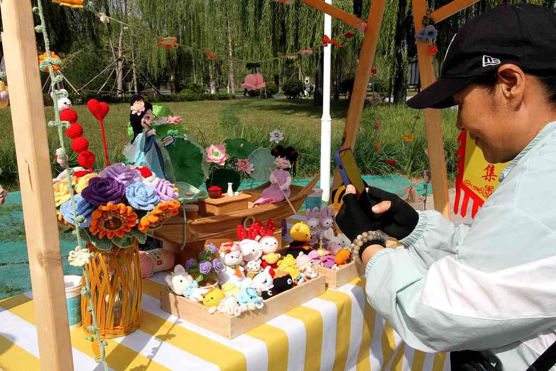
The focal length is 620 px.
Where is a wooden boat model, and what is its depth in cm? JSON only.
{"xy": [232, 217], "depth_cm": 163.0}
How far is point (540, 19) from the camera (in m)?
1.018
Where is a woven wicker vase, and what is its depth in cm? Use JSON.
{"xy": [113, 292], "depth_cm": 129.7}
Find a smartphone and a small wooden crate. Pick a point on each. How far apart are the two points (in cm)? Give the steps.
Smartphone: at (351, 172), depth ≈ 151.4 cm
Small wooden crate: at (245, 318), depth ≈ 133.1 cm
Gap across the image ≈ 40.4 cm
Depth gap = 151.4 − 133.1 = 18.3 cm
Straight-line distance = √(gap across the image² + depth gap²) = √(40.4² + 18.3²) = 44.4 cm
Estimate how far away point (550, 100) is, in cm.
103.4
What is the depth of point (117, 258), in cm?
129.5
